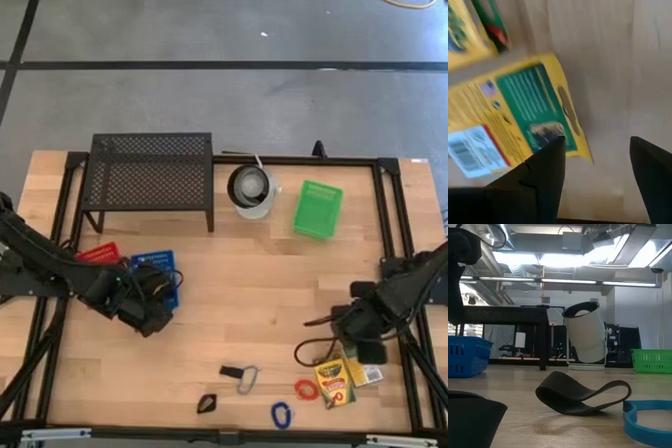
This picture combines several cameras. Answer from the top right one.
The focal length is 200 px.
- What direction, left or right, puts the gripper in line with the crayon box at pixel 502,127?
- Left, I think.
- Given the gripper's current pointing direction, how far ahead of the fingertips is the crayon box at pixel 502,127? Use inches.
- Roughly 1 inch.
